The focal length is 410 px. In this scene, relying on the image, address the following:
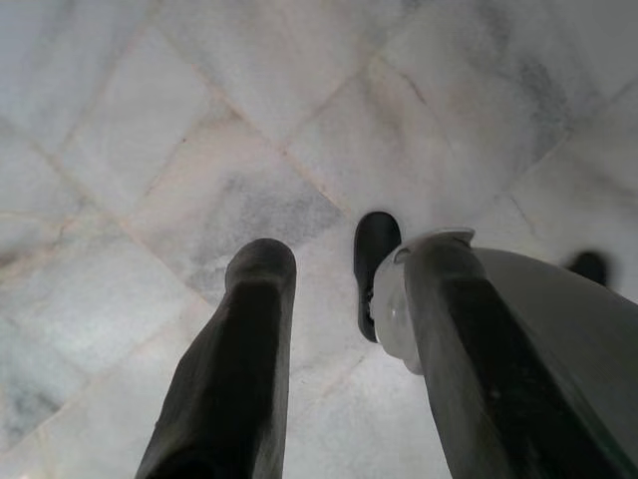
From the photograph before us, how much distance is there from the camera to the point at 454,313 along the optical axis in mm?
72

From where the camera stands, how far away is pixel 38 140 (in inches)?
24.31

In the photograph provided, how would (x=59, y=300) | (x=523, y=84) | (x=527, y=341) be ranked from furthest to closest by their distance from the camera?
(x=59, y=300) > (x=523, y=84) > (x=527, y=341)

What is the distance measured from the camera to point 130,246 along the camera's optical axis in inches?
24.16

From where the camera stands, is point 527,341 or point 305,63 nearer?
point 527,341

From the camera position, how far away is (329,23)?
1.899 ft

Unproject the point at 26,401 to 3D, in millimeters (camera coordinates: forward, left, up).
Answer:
(643, 472, -261)

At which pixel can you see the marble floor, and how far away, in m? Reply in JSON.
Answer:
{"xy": [200, 120], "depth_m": 0.587}

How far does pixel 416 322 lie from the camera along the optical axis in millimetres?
97

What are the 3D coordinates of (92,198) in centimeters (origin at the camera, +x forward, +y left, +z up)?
(61.3, 35.0, 6.1)

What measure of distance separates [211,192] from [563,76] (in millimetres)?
530

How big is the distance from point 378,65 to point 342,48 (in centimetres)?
5.7

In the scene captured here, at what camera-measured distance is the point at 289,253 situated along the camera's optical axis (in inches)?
3.91

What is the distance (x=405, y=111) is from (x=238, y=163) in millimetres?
250

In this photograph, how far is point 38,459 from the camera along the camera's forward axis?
2.123 ft

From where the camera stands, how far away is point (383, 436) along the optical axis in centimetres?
62.3

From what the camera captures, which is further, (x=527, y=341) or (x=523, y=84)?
(x=523, y=84)

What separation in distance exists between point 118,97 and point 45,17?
158 mm
